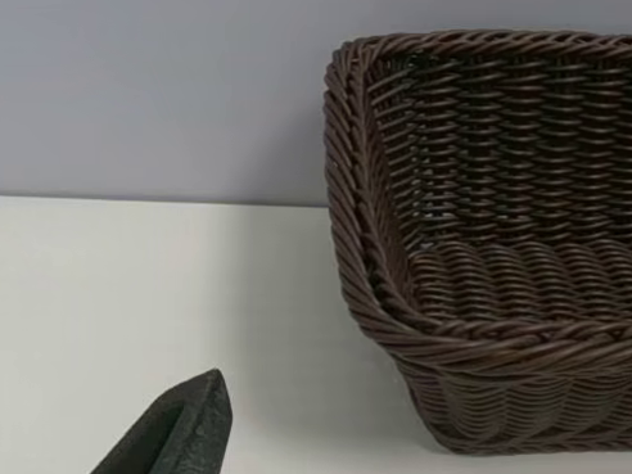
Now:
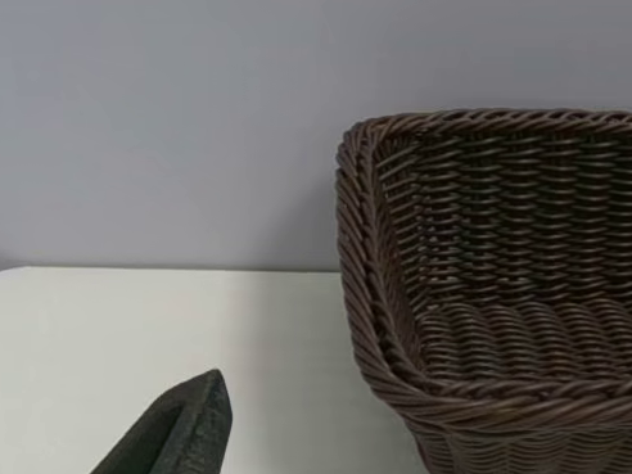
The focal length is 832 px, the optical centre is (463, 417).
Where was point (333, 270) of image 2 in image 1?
[321, 204]
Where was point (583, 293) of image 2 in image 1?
[586, 233]
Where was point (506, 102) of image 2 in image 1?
[508, 23]
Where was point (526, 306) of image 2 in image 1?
[525, 246]
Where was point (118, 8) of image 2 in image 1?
out of view
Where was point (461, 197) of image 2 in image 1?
[459, 126]
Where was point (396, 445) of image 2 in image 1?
[386, 390]
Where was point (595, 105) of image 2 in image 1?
[603, 29]
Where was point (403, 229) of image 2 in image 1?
[396, 160]
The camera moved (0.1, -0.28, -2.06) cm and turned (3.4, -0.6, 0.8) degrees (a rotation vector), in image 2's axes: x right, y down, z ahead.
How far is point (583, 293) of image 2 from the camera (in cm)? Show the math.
In image 1: (586, 233)
Lens distortion: small
With the camera's turn undone = (586, 233) rotated by (-3.4, 0.6, -0.8) degrees = (591, 282)
Shift in y = 282 - 293 = -11 px
Pixels from centre = 282 - 417 = -135 px
Depth = (focal length * move down - pixels from centre * move ahead) / shift = (832 * (-0.28) - (-135) * (-2.06)) / (-11) = (-232.96 - 278.1) / (-11) = -511.06 / (-11) = 46.5 cm
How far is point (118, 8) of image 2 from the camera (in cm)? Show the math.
In image 1: out of view, so can't triangulate
Depth: about 38.1 cm
